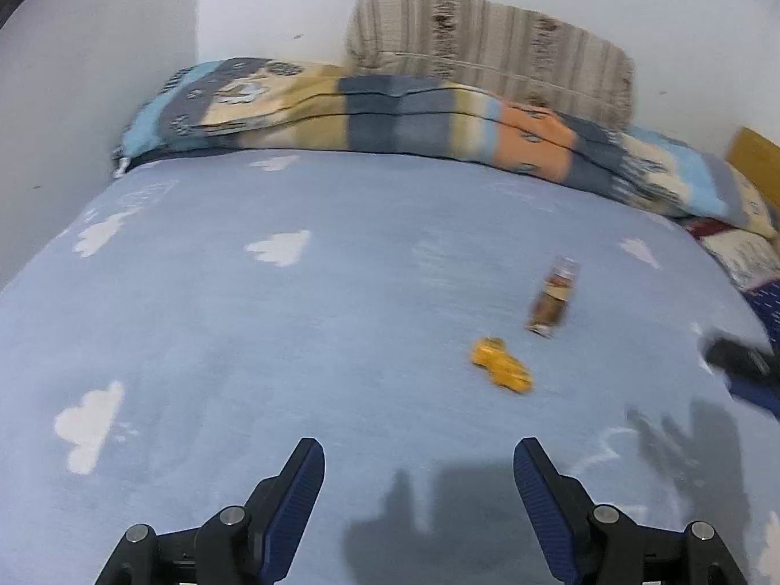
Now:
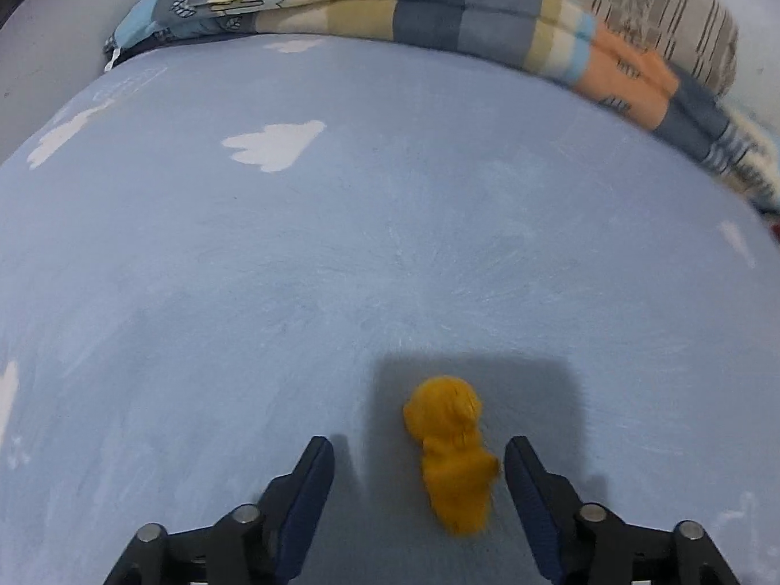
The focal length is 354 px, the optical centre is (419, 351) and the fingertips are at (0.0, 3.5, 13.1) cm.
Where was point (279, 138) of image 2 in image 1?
[284, 243]
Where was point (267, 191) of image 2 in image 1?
[283, 278]
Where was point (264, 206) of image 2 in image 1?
[283, 286]
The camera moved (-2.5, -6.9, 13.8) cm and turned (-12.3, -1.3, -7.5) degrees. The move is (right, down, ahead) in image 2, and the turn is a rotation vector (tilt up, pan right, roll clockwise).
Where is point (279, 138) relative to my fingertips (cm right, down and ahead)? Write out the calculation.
In image 1: (284, 243)
Lens distortion: too large to triangulate
Depth by eye ≈ 21.6 cm
Right of the camera ≈ -10.6 cm
Down from the camera ≈ -16.1 cm
From the fingertips = (right, down, depth) - fingertips = (-10.6, -16.1, 21.6) - (0.0, 3.5, 13.1) = (-10.6, -19.6, 8.5) cm
Between the fingers? no
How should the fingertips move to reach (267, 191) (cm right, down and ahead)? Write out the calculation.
In image 1: (283, 278)
Lens distortion: too large to triangulate
Depth by eye ≈ 18.8 cm
Right of the camera ≈ -9.4 cm
Down from the camera ≈ -9.9 cm
From the fingertips = (right, down, depth) - fingertips = (-9.4, -9.9, 18.8) - (0.0, 3.5, 13.1) = (-9.4, -13.4, 5.7) cm
Between the fingers? no
